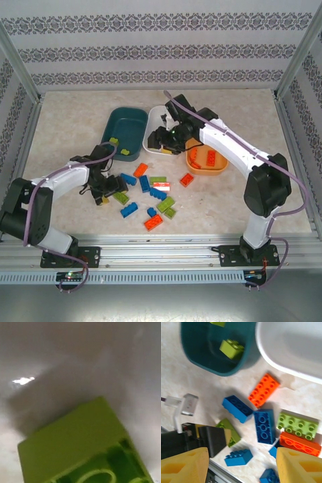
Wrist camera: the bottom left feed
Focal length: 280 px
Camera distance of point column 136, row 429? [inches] About 4.3 inches.
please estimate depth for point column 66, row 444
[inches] Close to 3.1 inches.
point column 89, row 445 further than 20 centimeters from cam no
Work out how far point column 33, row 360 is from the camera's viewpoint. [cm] Depth: 7.7 centimeters.
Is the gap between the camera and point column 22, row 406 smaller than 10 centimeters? yes
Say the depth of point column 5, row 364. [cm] Its depth is about 7.5 centimeters.
